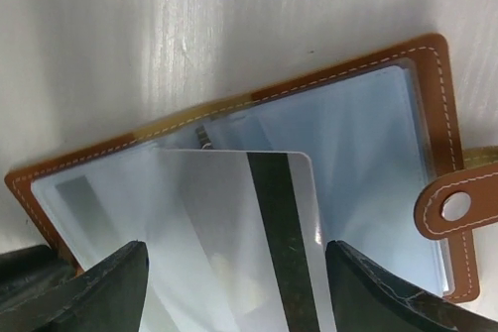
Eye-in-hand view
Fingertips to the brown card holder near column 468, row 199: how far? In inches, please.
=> approximately 3.0 in
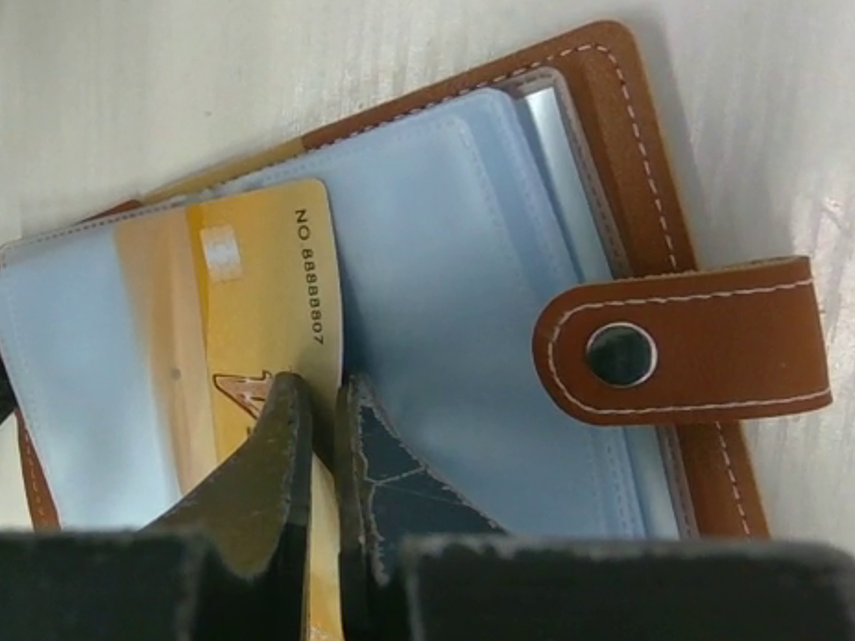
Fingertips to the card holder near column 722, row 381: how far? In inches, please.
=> approximately 2.7 in
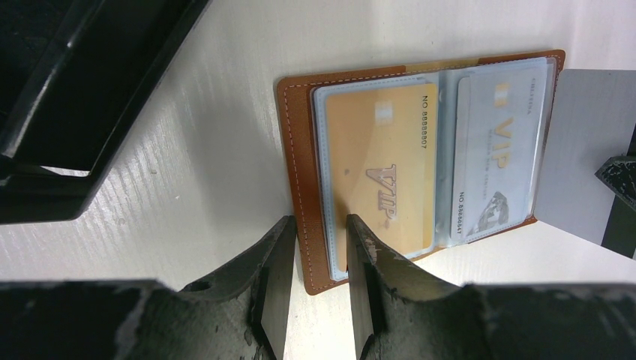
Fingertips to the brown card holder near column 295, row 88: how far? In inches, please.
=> approximately 2.4 in
